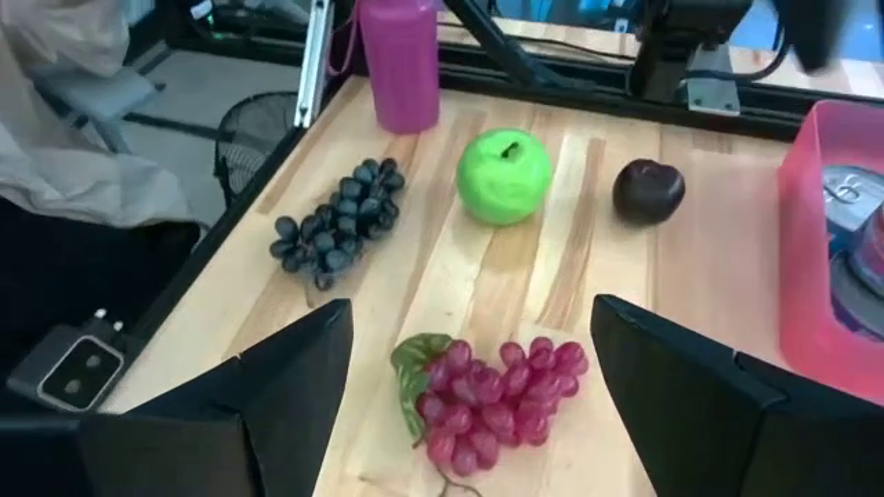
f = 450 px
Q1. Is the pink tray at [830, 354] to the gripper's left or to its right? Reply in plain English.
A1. The side of the gripper that the pink tray at [830, 354] is on is the right.

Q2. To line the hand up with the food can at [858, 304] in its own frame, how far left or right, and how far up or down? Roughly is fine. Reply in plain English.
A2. The sideways and vertical offset from the gripper's axis to the food can at [858, 304] is 28 centimeters to the right and 9 centimeters down.

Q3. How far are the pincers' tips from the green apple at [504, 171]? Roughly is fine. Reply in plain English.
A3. The gap between the jaw tips and the green apple at [504, 171] is about 27 centimeters.

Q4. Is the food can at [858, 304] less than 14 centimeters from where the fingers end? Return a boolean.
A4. false

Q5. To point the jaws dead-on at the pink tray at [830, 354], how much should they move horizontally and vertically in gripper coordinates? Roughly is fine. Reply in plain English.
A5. In the gripper's own frame, pointing the fingers straight at the pink tray at [830, 354] calls for a shift of 24 centimeters to the right and 11 centimeters down.

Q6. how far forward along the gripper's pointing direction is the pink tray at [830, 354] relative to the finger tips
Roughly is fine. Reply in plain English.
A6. Along the tool axis, the pink tray at [830, 354] sits beyond the tool tip by 15 centimeters.

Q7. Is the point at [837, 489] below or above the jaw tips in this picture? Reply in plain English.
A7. The point at [837, 489] appears below the jaw tips in the picture.

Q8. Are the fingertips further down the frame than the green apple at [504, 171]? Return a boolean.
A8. True.

